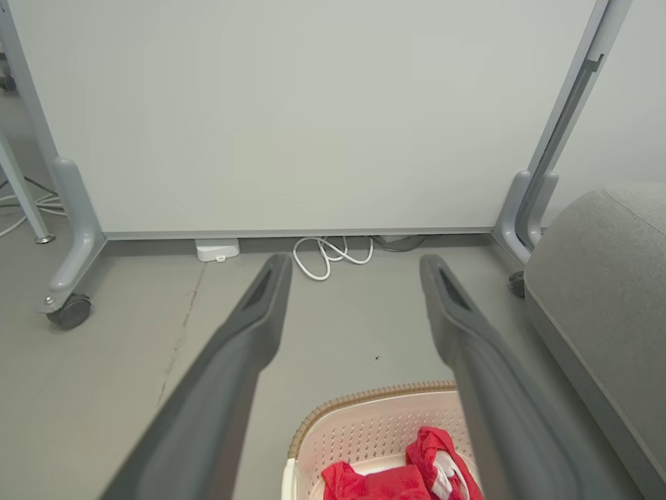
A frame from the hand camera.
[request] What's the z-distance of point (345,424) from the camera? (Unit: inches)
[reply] 16 inches
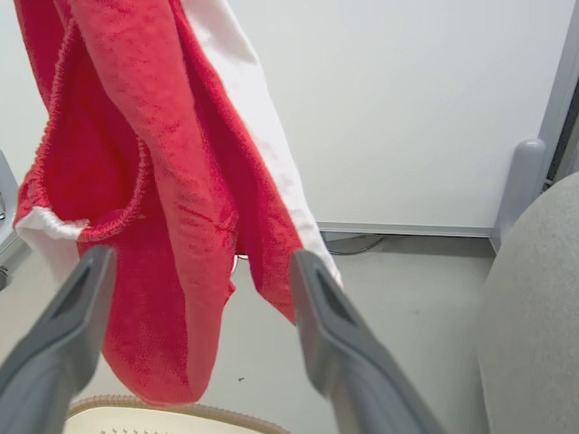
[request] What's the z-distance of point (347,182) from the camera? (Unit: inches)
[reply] 31 inches
